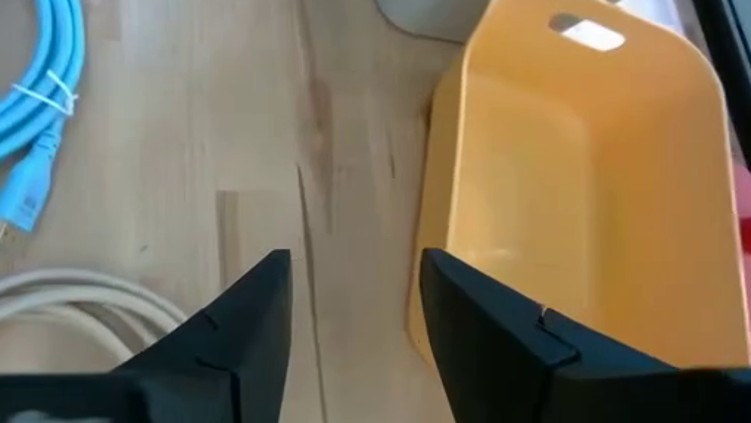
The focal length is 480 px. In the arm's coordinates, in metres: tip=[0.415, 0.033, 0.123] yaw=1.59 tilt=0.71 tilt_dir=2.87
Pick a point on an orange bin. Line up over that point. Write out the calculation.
Orange bin: at (589, 196)
Where the gripper would land: (277, 316)
Gap right in the image ≈ 0.196 m
Gap up in the image ≈ 0.077 m
Image right, in the arm's axes = (cos(yaw), sin(yaw)) = (cos(1.59), sin(1.59)) = (-0.019, 1.000)
Image up, in the arm's axes = (-sin(yaw), cos(yaw)) = (-1.000, -0.019)
Move = gap right × image right + gap up × image up = 0.196 × (-0.019, 1.000) + 0.077 × (-1.000, -0.019) = (-0.081, 0.195) m
Goal = tip + move = (0.415, 0.033) + (-0.081, 0.195) = (0.334, 0.228) m
Distance to move = √((-0.081)² + 0.195²) = 0.211 m
Already lined up (within 0.02 m)? 0.211 ≥ 0.02, so no
